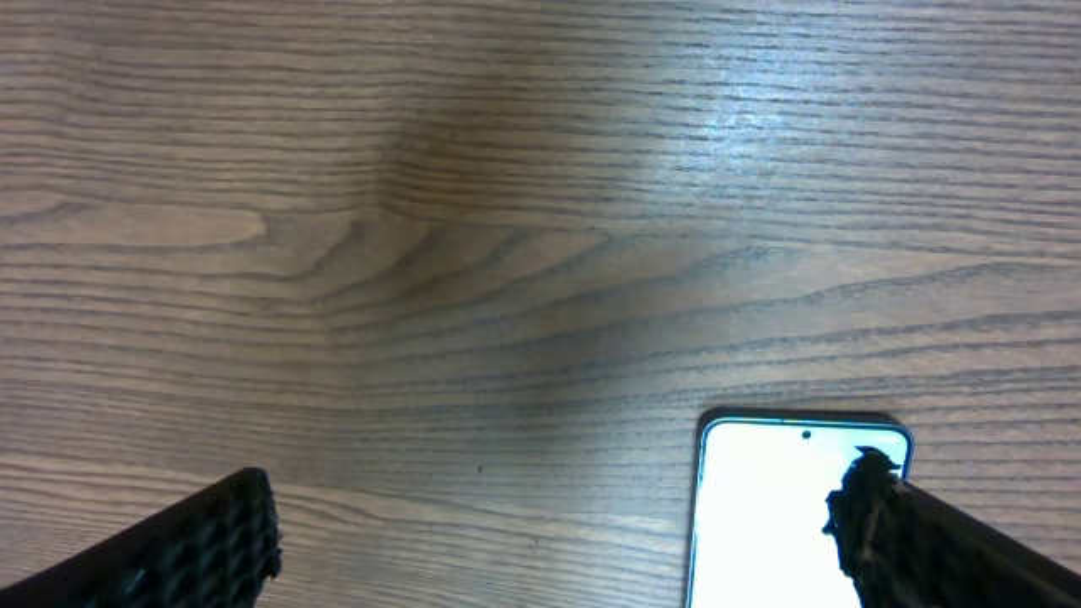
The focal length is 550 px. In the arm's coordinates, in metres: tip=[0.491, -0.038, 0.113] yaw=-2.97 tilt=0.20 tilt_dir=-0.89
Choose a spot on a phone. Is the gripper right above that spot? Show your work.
Phone: at (779, 455)
Spot straight below the gripper: (571, 309)
Error right in the image ~ 0.082 m
Error up in the image ~ -0.054 m
Image right, in the arm's axes = (cos(yaw), sin(yaw)) = (cos(-2.97), sin(-2.97)) = (-0.985, -0.171)
Image up, in the arm's axes = (-sin(yaw), cos(yaw)) = (0.171, -0.985)
Move = error right * image right + error up * image up = 0.082 * (-0.985, -0.171) + (-0.054) * (0.171, -0.985) = (-0.090, 0.039) m
Target = tip + move = (0.491, -0.038) + (-0.090, 0.039) = (0.401, 0.001) m
Distance to move = sqrt((-0.090)**2 + 0.039**2) = 0.098 m
Lined up (within 0.02 m)? 0.098 >= 0.02, so no
